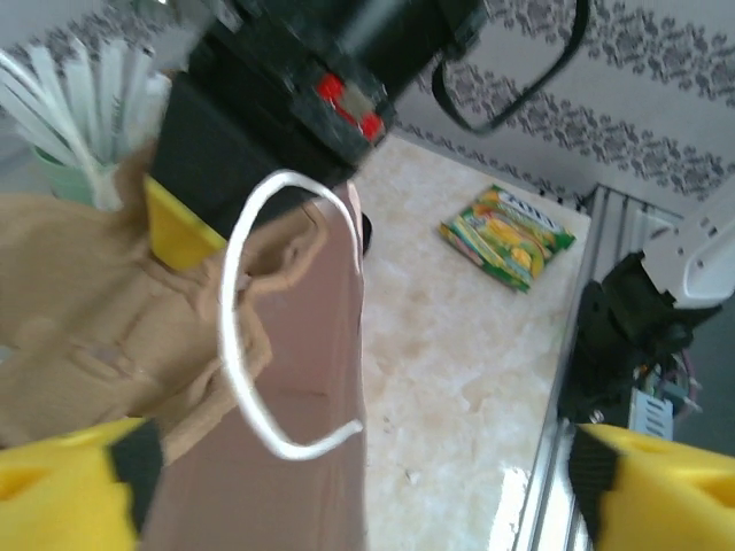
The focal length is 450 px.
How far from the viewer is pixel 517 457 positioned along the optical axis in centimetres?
43.5

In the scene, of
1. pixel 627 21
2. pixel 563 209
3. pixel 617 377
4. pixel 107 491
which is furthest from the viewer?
pixel 563 209

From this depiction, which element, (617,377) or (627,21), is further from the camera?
(627,21)

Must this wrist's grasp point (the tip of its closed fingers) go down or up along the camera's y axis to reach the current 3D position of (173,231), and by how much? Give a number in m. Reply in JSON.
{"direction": "up", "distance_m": 0.051}

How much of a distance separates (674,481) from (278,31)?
0.127 meters

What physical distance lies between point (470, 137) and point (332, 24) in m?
0.669

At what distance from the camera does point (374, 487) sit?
0.403 meters

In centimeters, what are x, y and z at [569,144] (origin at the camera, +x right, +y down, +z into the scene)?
(32.0, -20.7, 68.6)

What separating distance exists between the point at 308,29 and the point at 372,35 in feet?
0.089

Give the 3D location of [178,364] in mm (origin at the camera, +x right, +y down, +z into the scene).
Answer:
(-68, 32, 169)

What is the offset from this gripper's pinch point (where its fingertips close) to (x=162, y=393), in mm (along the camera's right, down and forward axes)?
(-72, 7, 69)

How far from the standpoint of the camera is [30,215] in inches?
5.82

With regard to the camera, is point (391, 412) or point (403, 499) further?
point (391, 412)

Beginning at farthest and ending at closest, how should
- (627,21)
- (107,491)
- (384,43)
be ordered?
(627,21), (384,43), (107,491)

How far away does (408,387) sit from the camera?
0.465m

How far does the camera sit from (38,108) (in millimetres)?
367

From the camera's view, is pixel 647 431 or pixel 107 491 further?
pixel 647 431

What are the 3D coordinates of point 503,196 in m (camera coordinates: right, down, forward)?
(0.200, -0.115, 0.629)

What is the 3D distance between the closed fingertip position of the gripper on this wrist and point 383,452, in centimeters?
35.3

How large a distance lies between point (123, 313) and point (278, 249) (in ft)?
0.248

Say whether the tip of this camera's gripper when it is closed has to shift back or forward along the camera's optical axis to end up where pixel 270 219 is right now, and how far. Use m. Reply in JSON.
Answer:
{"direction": "forward", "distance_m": 0.060}

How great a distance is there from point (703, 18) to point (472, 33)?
0.550 meters

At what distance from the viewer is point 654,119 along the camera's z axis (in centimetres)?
60.9

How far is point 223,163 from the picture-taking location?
0.482 feet

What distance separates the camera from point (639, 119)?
0.617m

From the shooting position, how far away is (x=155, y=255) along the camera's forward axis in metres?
0.177
